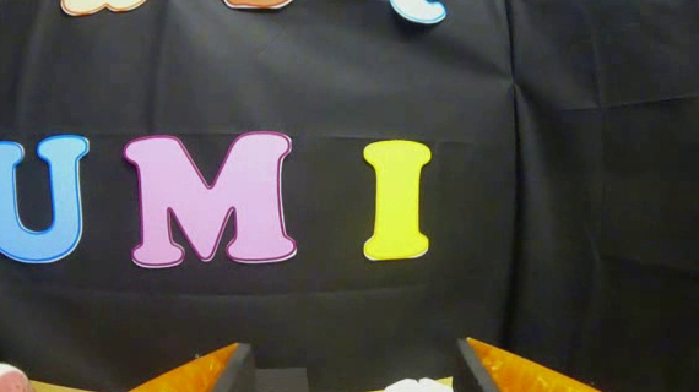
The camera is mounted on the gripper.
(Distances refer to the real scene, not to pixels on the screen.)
**How far would I have to move to get from point (259, 30) to point (210, 219) in a straight line? A rough figure will do.**
I'd say 55 centimetres.

**Give me the depth of point (210, 219). A rough figure will do.**
It's roughly 85 centimetres from the lens.

**What's the depth of point (606, 112) in this frame? A rough figure will do.**
It's roughly 80 centimetres from the lens.

**How much distance separates the camera from point (216, 330)? A rough figure will do.**
That's 84 centimetres.

**Can you tell how far point (362, 217) is from the camera? A rough figure will do.**
Maybe 96 centimetres.

**Find the depth of point (407, 110). A rough figure will do.**
101 centimetres from the camera.

**How far would I have to move to get from point (362, 217) to point (216, 330) in a straight line? A rough figure will do.**
Estimated: 46 centimetres.

